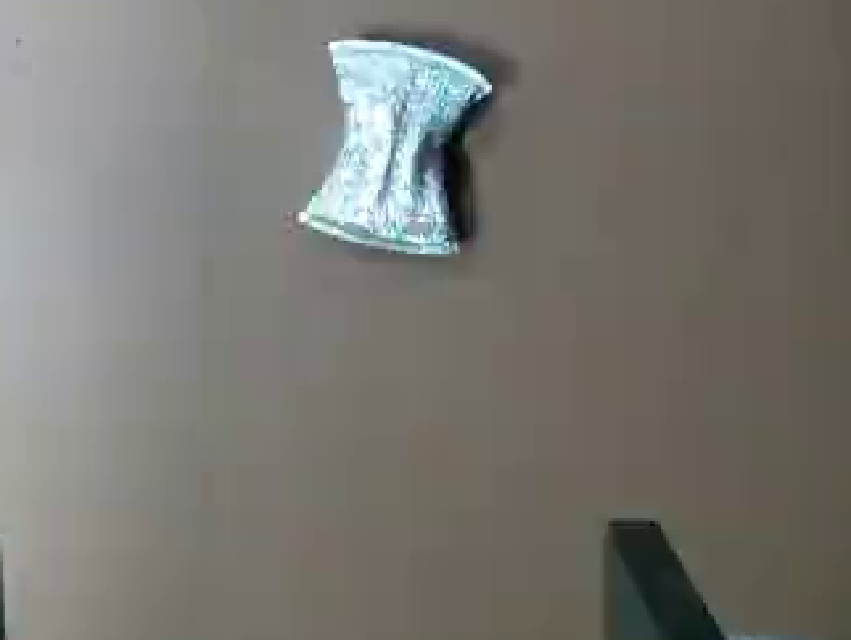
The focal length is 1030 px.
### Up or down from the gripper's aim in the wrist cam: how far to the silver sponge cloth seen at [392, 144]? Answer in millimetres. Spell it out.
twenty-one millimetres up

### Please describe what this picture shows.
A pale, shiny, crumpled item that is pinched in at the middle rests on a plain brownish-grey surface, with dark gripper parts visible at the lower edge.

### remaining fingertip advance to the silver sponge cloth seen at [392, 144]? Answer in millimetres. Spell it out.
four hundred forty-two millimetres

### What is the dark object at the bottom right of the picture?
Apparently a gripper finger.

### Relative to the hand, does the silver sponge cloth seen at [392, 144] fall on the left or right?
right

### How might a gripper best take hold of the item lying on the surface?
By its narrow middle.

